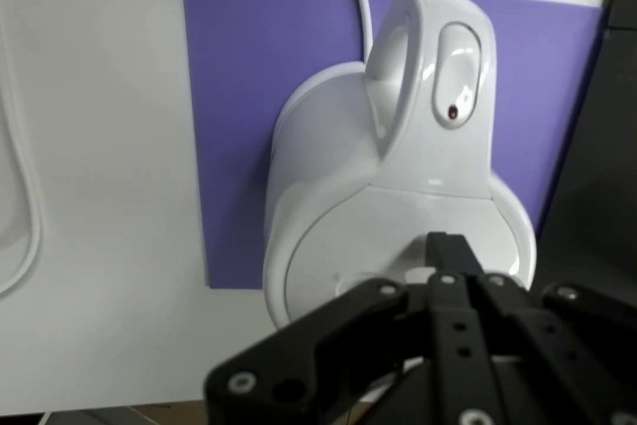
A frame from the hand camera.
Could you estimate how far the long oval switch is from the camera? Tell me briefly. 156 mm.
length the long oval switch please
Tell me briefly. Around 38 mm, longest side.
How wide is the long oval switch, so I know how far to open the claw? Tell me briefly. Close to 16 mm.
